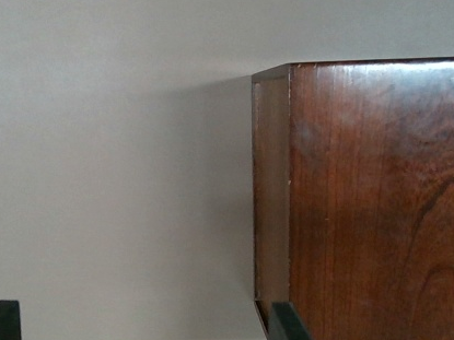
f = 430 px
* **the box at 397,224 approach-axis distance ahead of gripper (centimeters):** 25
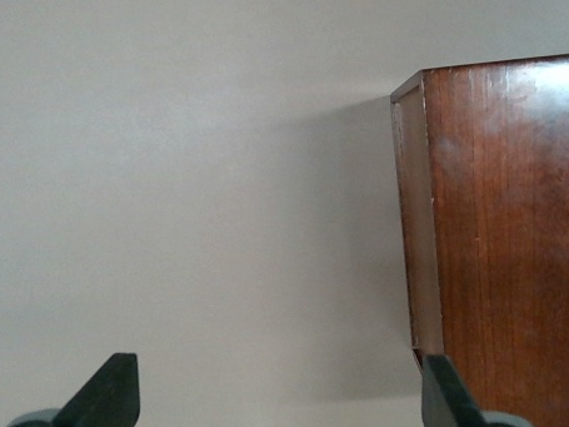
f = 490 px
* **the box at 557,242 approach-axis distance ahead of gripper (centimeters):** 26
